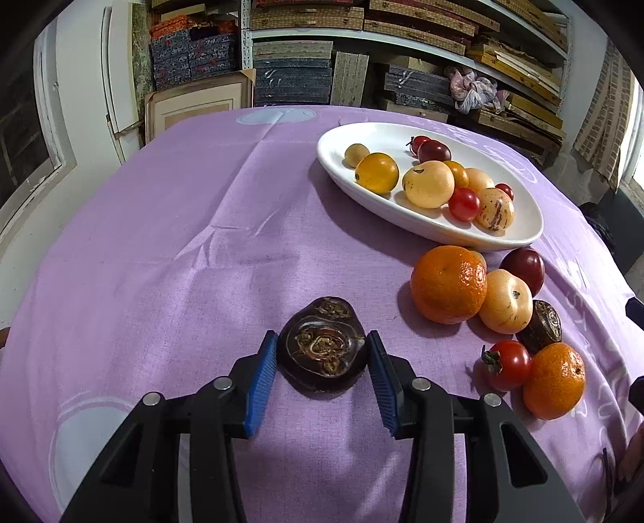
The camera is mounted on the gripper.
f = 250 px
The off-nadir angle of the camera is 43 deg.
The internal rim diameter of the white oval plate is 9.8 in.
